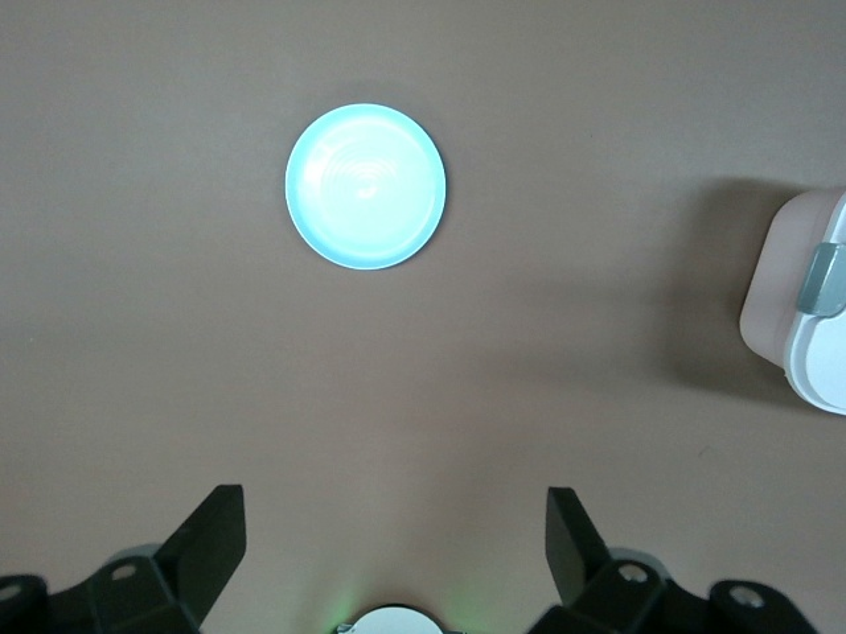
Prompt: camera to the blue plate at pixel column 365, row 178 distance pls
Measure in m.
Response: The camera is separated from the blue plate at pixel column 365, row 178 by 0.589 meters.

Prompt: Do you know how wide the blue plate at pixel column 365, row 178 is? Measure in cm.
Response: The blue plate at pixel column 365, row 178 is roughly 18.2 centimeters across.

